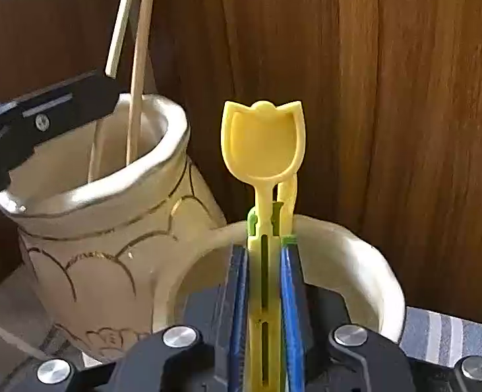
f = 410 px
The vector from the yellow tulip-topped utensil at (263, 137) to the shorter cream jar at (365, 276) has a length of 0.058 m.
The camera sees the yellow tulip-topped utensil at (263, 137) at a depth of 0.131 m.
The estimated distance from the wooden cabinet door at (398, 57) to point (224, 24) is 0.169 m.
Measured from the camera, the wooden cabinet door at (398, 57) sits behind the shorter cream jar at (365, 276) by 0.132 m.
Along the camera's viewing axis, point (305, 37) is 0.306 m out.
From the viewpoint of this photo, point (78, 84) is 0.143 m away.
